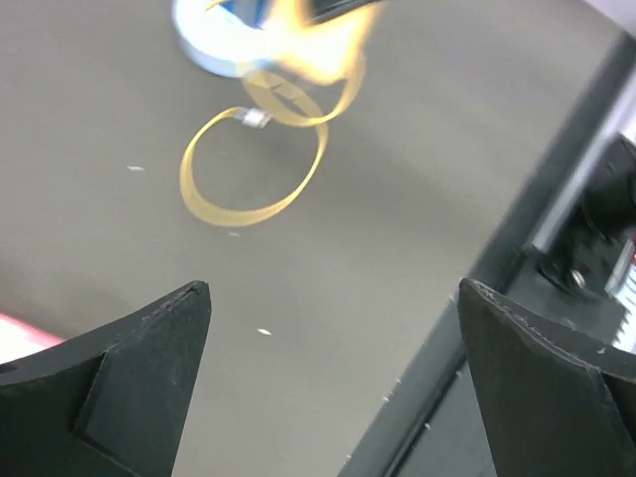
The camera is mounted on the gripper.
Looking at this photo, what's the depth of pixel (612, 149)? 46.2 cm
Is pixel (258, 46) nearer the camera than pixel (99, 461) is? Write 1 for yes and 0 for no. 0
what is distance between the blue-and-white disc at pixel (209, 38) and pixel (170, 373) 36.7 cm
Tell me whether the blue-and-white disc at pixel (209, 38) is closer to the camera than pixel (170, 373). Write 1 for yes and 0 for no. 0
